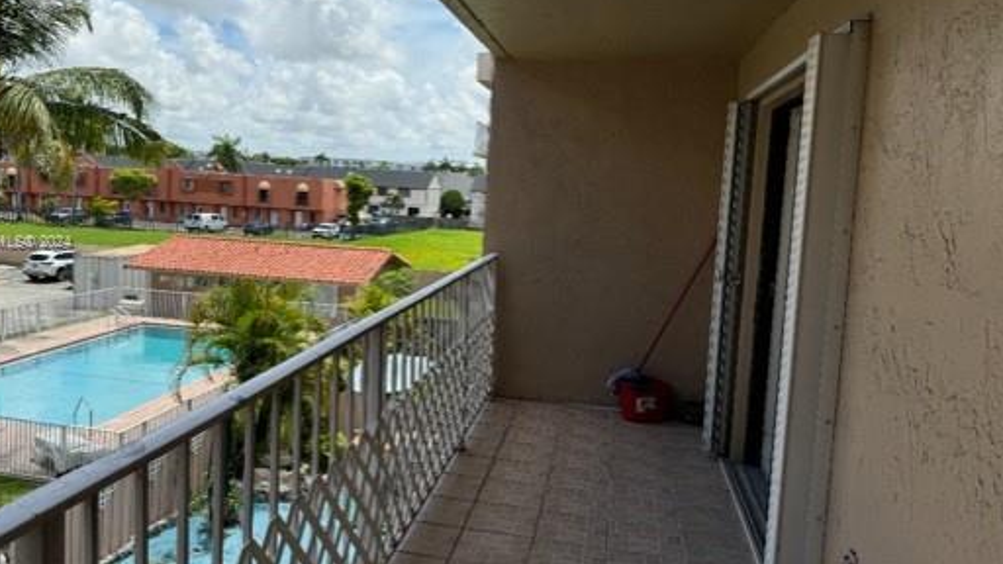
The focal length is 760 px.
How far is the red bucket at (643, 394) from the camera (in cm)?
445.3
